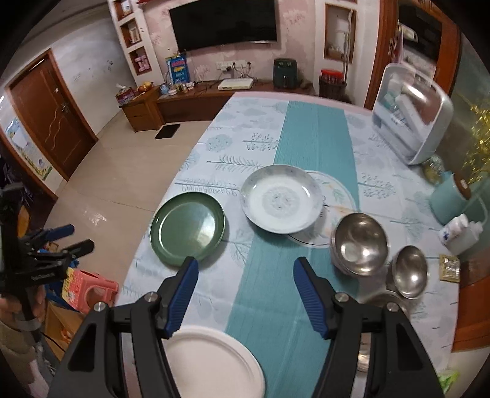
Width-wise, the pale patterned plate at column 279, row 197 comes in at 17.6 centimeters.
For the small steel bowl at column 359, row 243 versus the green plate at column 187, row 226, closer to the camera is the small steel bowl.
